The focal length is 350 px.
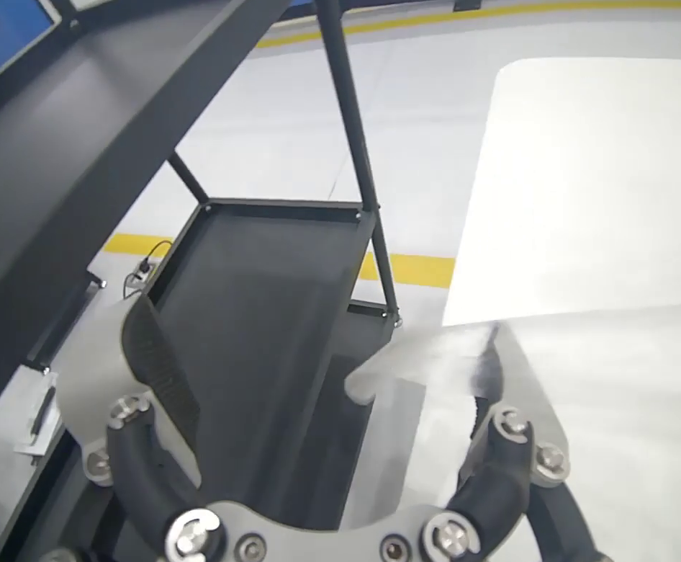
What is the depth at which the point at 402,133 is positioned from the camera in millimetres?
1374

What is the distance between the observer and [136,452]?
2.59 inches

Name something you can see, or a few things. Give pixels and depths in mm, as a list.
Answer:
- black rack [258,288]: 571 mm

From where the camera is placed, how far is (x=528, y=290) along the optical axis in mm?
194

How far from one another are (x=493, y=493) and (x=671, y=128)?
0.30 meters

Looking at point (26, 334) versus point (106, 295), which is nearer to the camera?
point (26, 334)

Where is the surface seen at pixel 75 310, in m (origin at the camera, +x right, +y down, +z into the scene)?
(-1.016, 0.111, 1.240)

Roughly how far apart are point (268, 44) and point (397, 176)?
1.53 metres

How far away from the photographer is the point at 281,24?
2.22 meters

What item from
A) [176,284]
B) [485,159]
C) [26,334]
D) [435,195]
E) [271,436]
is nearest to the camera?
[26,334]

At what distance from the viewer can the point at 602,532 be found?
12.7 centimetres

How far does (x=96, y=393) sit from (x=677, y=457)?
0.21 m

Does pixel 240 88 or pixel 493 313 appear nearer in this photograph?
pixel 493 313

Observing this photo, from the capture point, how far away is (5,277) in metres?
0.12

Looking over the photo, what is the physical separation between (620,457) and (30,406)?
149.4cm

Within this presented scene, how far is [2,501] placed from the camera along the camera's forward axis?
84.7cm

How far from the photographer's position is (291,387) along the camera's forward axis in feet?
1.50

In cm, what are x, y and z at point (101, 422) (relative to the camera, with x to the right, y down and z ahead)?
(-5.5, 3.2, 7.3)
